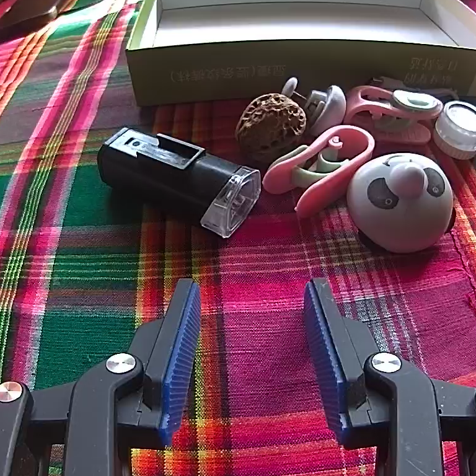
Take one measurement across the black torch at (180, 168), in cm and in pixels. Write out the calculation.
True size ≈ 2.6 cm
Endpoints: (164, 205), (192, 143)
Size in pixels = √((192 − 164)² + (205 − 143)²) = 68 px
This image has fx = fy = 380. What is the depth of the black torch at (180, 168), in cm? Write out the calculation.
Distance = focal length × true size / size in pixels = 380 × 2.6 / 68 = 14.5 cm
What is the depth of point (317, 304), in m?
0.104
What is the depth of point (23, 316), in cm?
12.1
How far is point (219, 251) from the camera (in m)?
0.142
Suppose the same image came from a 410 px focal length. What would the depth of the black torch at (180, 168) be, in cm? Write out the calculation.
Distance = focal length × true size / size in pixels = 410 × 2.6 / 68 = 15.7 cm
